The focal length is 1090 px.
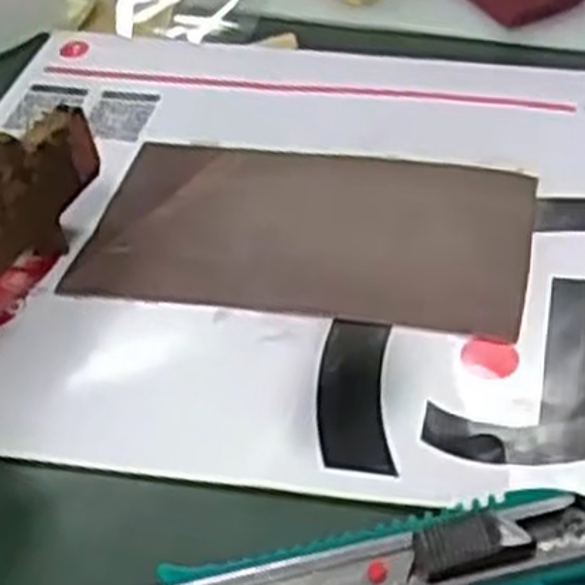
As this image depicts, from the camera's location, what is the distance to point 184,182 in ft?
1.416

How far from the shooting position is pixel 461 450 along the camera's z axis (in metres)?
0.330

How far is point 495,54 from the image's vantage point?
47.9cm

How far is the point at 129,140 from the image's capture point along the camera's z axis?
0.472 meters

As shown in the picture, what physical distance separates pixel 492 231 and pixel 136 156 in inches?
5.87

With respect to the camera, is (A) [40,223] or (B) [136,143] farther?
(B) [136,143]

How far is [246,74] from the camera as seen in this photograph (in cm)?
49.4

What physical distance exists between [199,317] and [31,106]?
0.162 m

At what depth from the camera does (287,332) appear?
0.370m

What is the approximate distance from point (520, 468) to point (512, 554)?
0.040 m

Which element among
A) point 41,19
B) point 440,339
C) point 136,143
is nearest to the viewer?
point 440,339

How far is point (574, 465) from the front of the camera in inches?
12.61

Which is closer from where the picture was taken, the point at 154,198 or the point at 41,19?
the point at 154,198

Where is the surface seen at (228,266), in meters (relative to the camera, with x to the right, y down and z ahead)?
(-0.022, -0.009, 0.393)

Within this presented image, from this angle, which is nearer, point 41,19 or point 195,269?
point 195,269

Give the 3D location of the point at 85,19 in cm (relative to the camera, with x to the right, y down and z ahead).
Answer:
(-10.1, -13.5, 54.6)

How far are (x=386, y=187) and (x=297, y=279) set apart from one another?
0.200 ft

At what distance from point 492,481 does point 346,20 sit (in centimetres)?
27.7

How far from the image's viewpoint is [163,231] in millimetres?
410

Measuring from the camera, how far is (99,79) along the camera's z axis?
49.4 cm

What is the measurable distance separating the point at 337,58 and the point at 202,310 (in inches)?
6.74

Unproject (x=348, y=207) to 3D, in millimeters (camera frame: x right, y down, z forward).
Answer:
(21, -32, 412)

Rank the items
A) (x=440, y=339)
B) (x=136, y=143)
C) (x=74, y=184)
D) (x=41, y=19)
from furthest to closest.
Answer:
(x=41, y=19) → (x=136, y=143) → (x=74, y=184) → (x=440, y=339)
